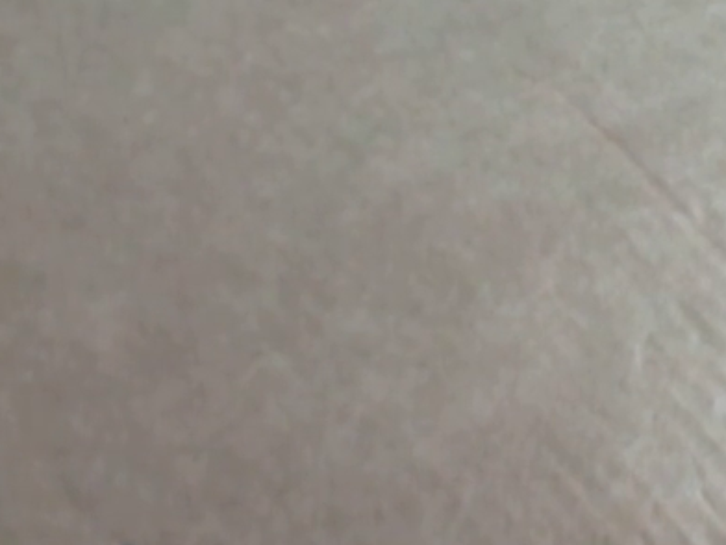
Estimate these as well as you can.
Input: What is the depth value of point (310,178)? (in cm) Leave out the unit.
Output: 15.6
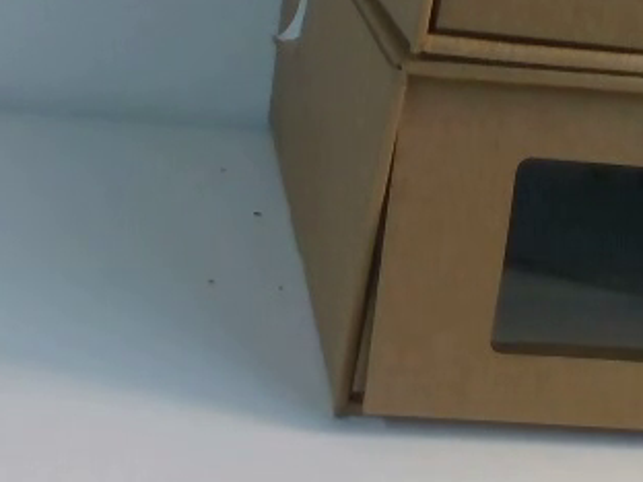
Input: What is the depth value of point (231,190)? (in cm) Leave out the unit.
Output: 67.5
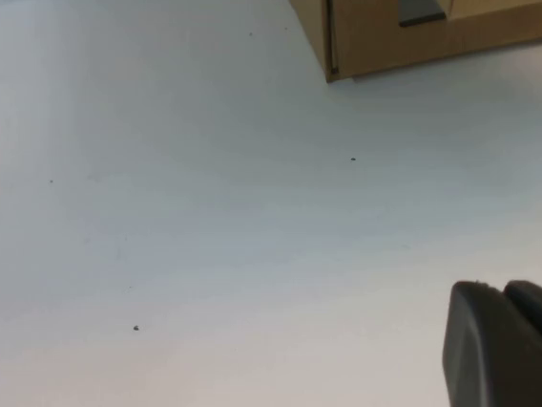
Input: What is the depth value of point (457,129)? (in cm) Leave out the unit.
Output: 38.4
